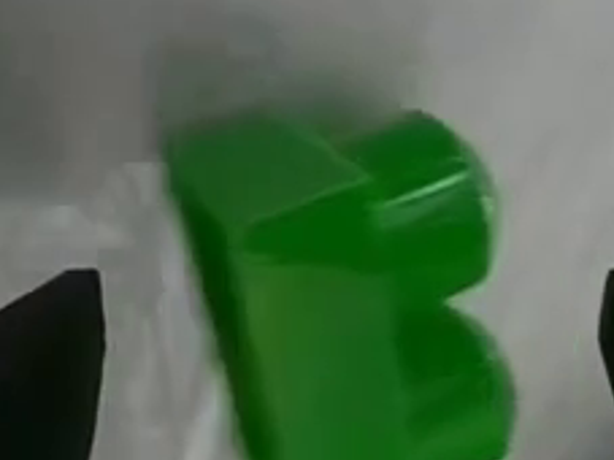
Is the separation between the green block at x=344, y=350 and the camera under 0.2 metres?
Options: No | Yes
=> Yes
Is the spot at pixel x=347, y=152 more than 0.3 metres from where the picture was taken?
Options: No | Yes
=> No
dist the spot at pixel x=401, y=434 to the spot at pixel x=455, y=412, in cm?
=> 1.0 centimetres
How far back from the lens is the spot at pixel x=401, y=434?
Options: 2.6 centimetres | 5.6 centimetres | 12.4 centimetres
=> 12.4 centimetres
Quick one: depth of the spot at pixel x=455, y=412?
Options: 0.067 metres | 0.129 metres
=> 0.129 metres
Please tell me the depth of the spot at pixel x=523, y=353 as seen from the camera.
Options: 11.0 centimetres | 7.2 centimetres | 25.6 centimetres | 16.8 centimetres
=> 16.8 centimetres
